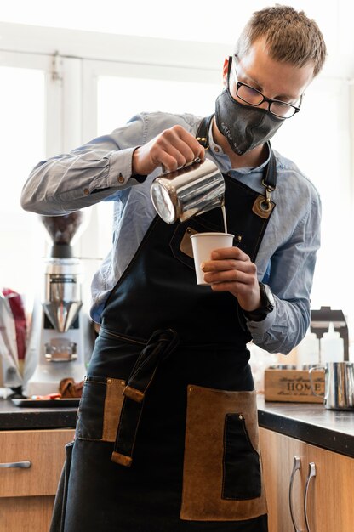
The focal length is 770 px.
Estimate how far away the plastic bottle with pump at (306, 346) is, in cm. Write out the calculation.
Endpoints: (308, 328), (311, 365)
Physical span ≈ 13.0 cm
Apparent span = √((311 - 308)² + (365 - 328)²) = 37 px
Depth = focal length · physical span / apparent span = 770 · 13.0 / 37 = 270.5 cm
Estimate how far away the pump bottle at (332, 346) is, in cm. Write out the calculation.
Endpoints: (331, 322), (332, 362)
Physical span ≈ 13.5 cm
Apparent span = √((332 - 331)² + (362 - 322)²) = 40 px
Depth = focal length · physical span / apparent span = 770 · 13.5 / 40 = 259.9 cm
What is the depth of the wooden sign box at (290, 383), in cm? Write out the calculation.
Endpoints: (263, 385), (324, 387)
Physical span ≈ 18.6 cm
Apparent span = √((324 - 263)² + (387 - 385)²) = 61 px
Depth = focal length · physical span / apparent span = 770 · 18.6 / 61 = 234.8 cm
